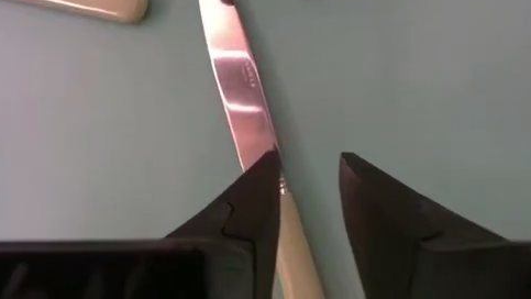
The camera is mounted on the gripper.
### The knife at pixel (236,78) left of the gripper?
yes

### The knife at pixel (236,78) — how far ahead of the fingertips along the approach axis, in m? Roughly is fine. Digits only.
0.05

